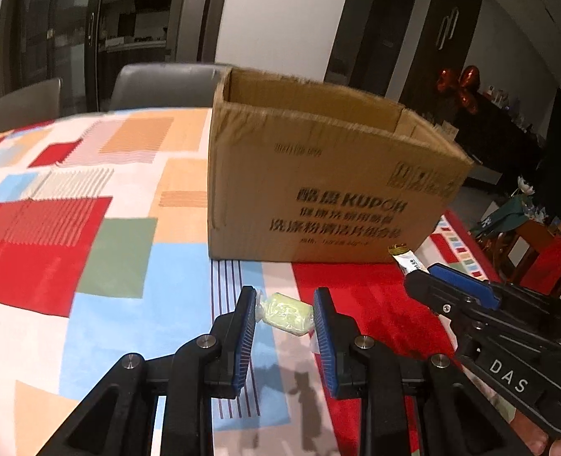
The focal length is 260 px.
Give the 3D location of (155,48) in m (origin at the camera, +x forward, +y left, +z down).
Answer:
(2.248, 1.519, -2.162)

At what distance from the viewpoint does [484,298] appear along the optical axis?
0.387 feet

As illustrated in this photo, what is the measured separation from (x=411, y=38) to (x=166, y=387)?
2865mm

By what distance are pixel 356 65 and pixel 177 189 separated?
3.55 meters

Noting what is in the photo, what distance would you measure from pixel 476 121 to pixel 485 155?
0.60 metres

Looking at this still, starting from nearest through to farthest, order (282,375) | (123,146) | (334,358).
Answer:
(334,358) → (282,375) → (123,146)

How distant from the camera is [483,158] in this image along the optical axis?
2.45 meters

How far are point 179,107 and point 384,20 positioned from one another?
3076 millimetres

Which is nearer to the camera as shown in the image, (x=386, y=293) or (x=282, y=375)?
(x=282, y=375)

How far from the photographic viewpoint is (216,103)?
141 mm

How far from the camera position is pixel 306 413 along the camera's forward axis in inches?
5.96

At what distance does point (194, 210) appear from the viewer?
0.947 feet

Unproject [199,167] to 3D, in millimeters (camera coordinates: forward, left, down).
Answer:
(358, 119, -90)

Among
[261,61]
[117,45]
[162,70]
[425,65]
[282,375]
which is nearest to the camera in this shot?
[282,375]

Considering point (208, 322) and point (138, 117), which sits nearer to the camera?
point (208, 322)

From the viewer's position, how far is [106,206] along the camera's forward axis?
264 millimetres

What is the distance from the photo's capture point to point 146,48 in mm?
2213

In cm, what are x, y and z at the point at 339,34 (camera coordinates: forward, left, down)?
(274.8, -80.9, -271.0)

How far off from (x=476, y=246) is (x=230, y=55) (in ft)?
4.23

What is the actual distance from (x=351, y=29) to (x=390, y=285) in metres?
3.74

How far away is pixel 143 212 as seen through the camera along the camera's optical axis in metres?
0.27

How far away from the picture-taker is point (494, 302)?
11.2 cm

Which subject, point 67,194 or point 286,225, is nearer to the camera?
point 286,225
